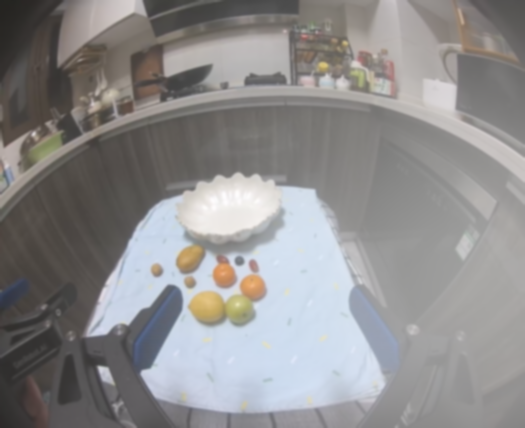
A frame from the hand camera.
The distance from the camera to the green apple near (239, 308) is 0.31 metres.
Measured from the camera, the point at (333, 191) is 0.92 metres away.
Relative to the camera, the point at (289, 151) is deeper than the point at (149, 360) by 0.74 metres.
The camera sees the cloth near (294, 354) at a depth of 0.27 metres.
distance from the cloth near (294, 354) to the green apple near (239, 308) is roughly 0.12 metres
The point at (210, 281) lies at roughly 0.40 metres from the camera.
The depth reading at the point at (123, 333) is 0.06 metres.
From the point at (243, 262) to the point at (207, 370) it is 0.24 metres.
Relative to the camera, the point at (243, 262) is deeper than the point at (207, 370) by 0.18 metres.
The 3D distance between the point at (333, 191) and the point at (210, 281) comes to 0.73 metres.
